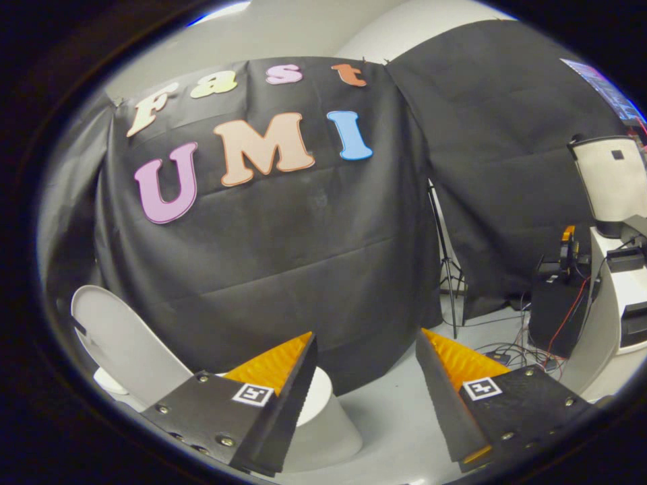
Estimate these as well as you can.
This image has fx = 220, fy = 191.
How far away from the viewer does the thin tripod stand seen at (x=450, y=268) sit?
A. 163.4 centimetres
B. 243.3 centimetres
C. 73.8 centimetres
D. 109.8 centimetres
D. 109.8 centimetres

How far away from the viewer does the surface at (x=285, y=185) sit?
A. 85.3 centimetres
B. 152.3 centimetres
A. 85.3 centimetres

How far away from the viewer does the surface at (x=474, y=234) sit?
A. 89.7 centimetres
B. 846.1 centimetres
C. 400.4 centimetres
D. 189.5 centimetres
A. 89.7 centimetres

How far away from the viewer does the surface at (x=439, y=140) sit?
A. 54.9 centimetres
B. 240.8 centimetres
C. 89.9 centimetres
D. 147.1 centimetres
C. 89.9 centimetres

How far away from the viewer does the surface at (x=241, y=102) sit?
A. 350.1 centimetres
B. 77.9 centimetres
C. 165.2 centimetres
B. 77.9 centimetres

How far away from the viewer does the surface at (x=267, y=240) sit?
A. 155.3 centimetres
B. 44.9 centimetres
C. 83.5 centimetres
C. 83.5 centimetres

